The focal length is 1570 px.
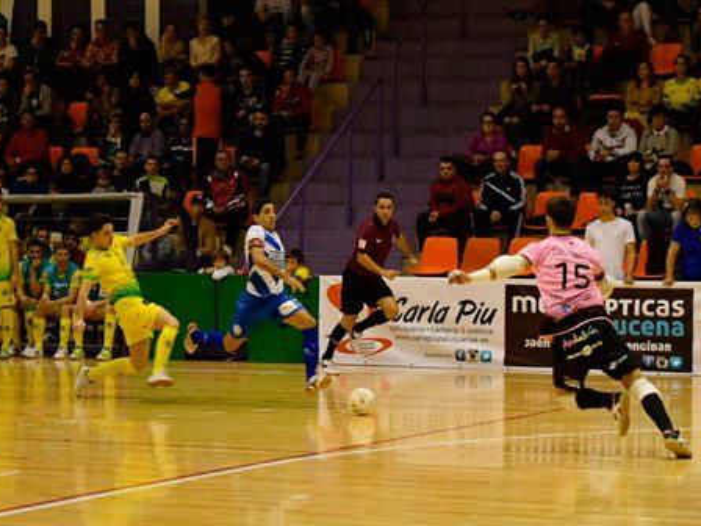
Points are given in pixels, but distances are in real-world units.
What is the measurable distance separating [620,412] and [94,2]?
20898 mm

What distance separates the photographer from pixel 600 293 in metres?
11.6

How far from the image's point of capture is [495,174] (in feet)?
73.0

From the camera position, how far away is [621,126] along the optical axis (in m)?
22.5

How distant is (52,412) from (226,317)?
25.9 ft

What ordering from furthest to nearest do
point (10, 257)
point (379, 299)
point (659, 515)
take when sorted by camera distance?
point (10, 257)
point (379, 299)
point (659, 515)

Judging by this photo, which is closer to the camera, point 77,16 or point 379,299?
point 379,299

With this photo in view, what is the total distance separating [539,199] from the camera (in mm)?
22203

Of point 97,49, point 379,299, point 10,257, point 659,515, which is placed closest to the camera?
point 659,515

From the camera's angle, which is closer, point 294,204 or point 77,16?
point 294,204

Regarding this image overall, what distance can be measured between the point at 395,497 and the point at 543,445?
305 cm

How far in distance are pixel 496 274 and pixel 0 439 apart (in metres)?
4.05

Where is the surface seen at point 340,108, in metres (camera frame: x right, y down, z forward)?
(-0.17, -2.62, 26.67)

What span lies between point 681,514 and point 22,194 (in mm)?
17590

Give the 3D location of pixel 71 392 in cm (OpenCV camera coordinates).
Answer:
(-295, 137, 1660)

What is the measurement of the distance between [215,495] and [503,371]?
1139 centimetres

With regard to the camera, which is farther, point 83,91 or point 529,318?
point 83,91

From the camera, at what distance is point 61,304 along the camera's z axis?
73.6 feet

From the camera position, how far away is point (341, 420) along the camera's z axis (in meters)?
13.8

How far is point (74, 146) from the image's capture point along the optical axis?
28218mm

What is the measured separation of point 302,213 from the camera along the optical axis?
23536mm

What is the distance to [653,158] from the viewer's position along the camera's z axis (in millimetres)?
21881

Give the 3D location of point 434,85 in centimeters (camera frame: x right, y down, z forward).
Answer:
(141, -299, 2637)
